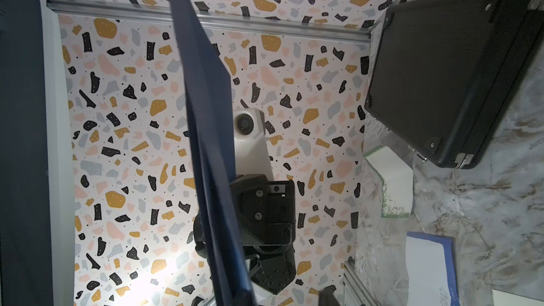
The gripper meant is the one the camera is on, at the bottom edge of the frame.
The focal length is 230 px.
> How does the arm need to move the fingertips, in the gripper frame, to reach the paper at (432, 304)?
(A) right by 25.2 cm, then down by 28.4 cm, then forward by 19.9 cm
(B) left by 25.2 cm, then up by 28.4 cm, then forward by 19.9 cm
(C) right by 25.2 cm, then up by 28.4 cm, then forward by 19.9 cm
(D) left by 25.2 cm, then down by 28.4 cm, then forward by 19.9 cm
(A)
